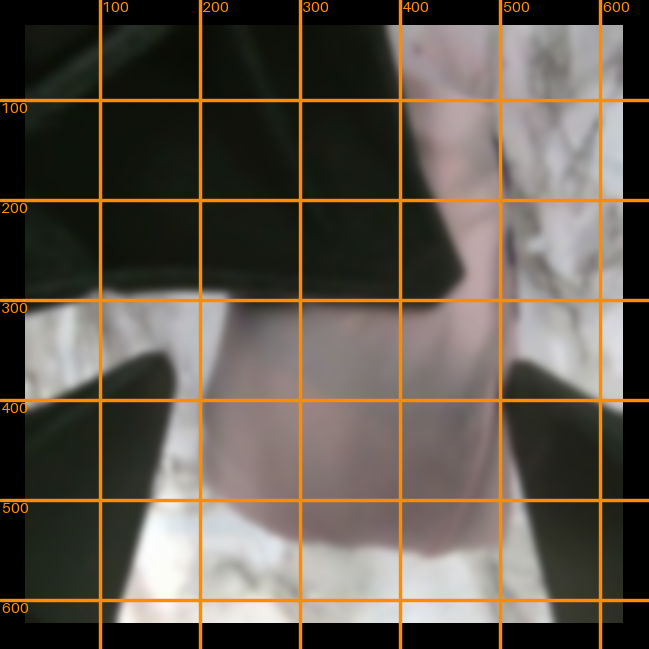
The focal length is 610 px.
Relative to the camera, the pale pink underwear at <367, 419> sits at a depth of 12.5 cm.
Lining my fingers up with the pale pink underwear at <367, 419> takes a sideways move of 0.9 cm right.
